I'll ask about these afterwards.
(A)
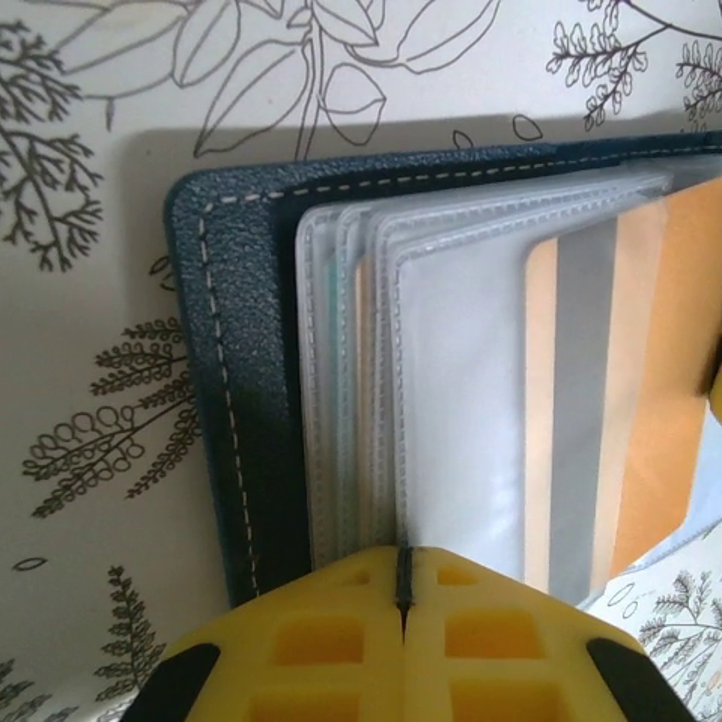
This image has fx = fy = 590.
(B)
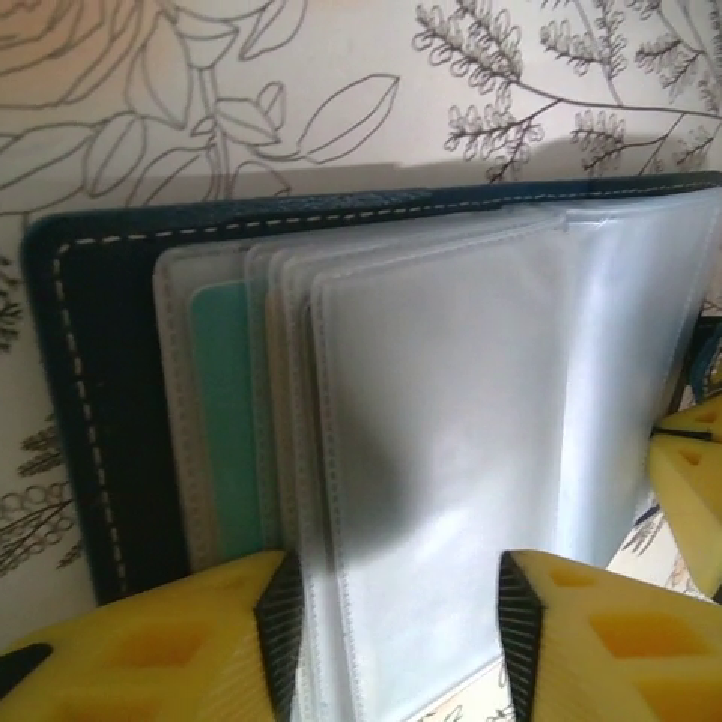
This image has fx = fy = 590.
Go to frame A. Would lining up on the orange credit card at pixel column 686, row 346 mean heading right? yes
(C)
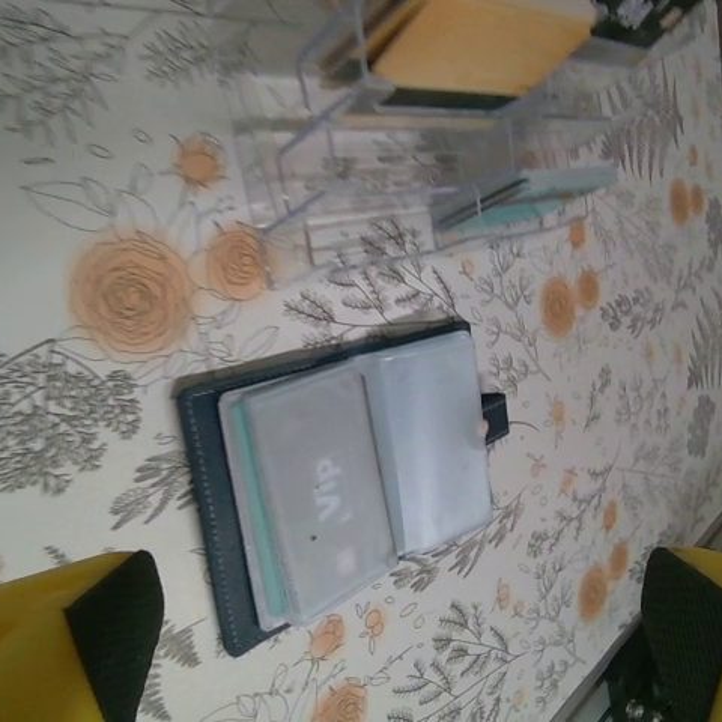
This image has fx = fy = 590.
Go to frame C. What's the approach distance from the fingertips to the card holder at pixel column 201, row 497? That'd be 10 centimeters.
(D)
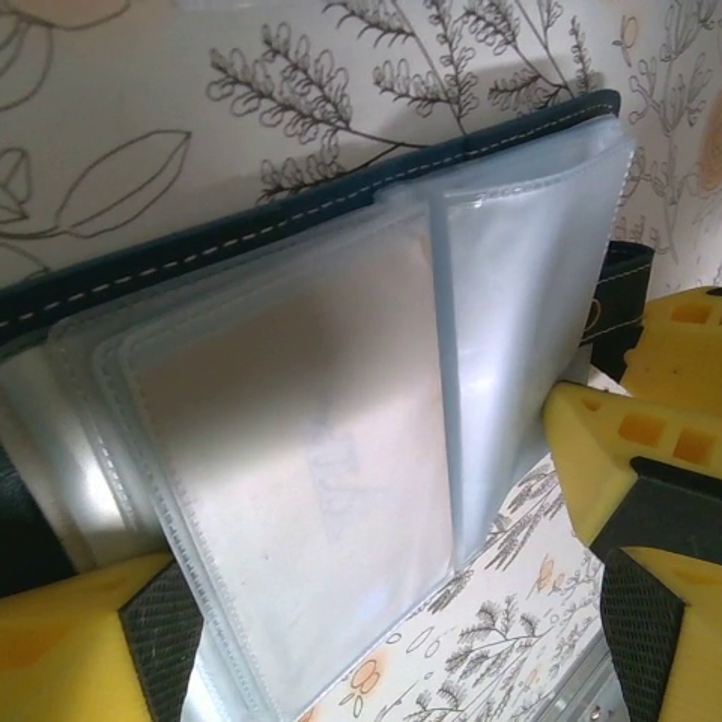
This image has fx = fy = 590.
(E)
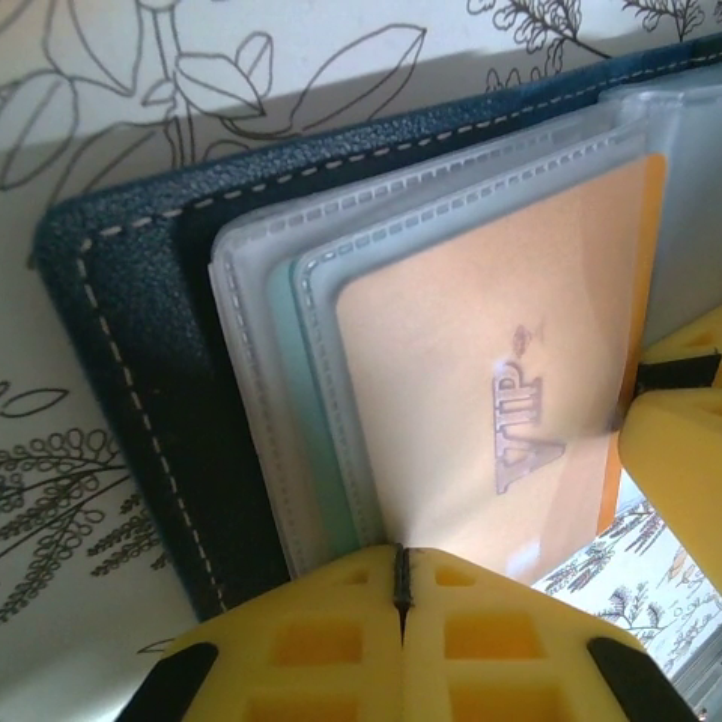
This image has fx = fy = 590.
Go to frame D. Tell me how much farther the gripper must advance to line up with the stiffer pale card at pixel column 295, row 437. 1 centimeter forward.
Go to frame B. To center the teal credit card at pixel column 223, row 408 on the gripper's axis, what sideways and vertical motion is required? Translate 3 centimeters left and 3 centimeters up.
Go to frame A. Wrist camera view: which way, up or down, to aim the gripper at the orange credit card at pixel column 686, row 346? Up, as the camera sees it.
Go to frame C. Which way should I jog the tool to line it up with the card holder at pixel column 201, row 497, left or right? It's left for the card holder at pixel column 201, row 497.
